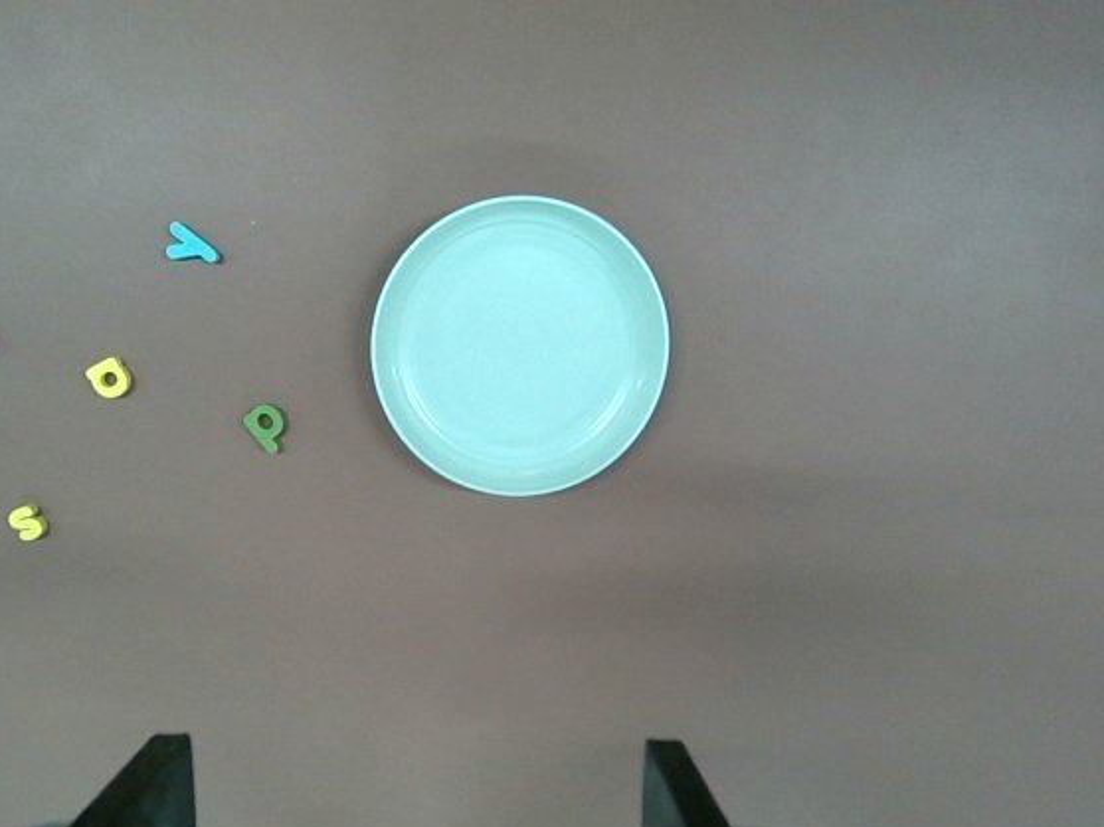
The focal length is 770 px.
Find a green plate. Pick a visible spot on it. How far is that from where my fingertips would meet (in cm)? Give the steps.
Where the fingertips would meet: pixel (425, 756), depth ≈ 16.4 cm
Green plate: pixel (521, 347), depth ≈ 52.8 cm
Forward = object depth - fingertip depth = 52.8 - 16.4 = 36.4 cm
Right of the fingertips ≈ 4.2 cm
Down from the fingertips ≈ -15.0 cm
Total distance = sqrt(forward^2 + right^2 + down^2) = sqrt(36.4^2 + 4.2^2 + (-15.0)^2) = 39.6 cm
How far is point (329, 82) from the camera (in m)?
0.487
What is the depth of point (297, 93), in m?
0.488
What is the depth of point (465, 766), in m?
0.616
